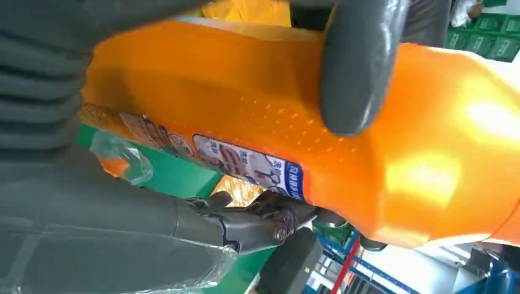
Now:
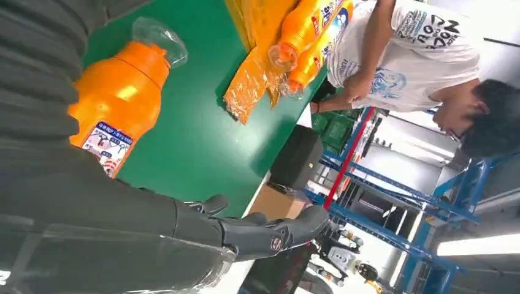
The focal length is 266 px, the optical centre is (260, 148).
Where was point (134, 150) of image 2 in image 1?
hidden
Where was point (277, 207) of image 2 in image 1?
out of view
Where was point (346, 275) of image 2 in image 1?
out of view
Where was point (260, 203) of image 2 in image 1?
out of view
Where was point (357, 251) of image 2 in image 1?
out of view
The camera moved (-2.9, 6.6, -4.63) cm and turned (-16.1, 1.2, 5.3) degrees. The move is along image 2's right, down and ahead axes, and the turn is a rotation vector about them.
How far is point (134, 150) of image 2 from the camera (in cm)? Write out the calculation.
Same point in image 1: hidden, so can't triangulate
Depth by eye ≈ 34.9 cm
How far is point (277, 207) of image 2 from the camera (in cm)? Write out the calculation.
Same point in image 1: out of view, so can't triangulate
Depth by eye ≈ 88.6 cm
